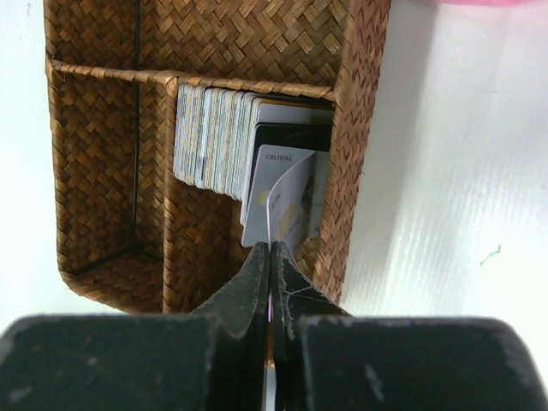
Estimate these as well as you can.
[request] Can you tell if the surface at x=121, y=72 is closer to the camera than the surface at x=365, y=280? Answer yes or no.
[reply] Yes
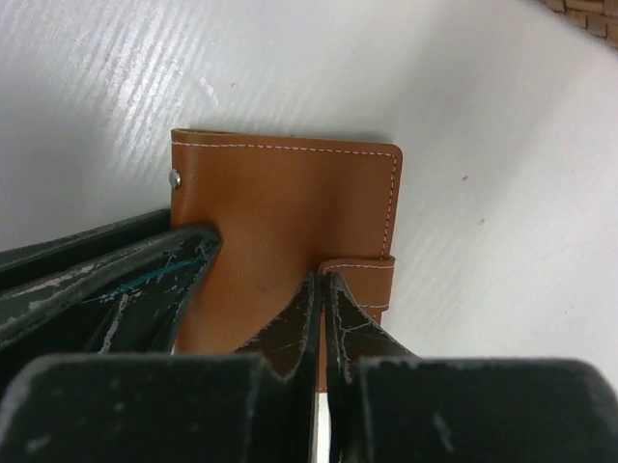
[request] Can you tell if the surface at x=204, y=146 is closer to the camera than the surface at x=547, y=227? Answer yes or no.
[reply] Yes
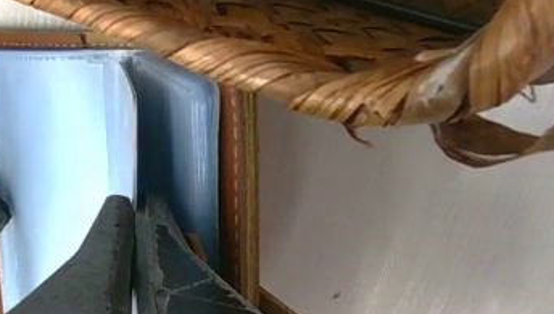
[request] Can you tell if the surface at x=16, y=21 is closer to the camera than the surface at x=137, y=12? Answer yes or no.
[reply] No
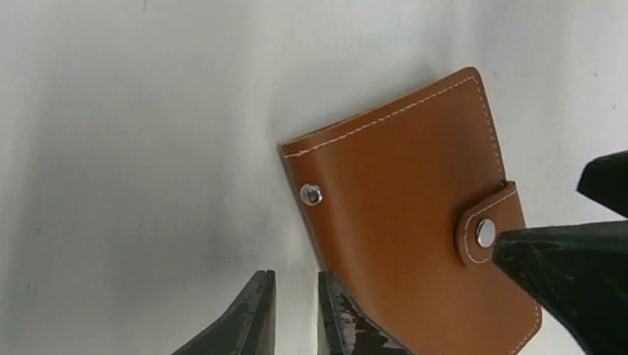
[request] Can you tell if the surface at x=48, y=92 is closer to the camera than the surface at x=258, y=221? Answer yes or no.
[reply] Yes
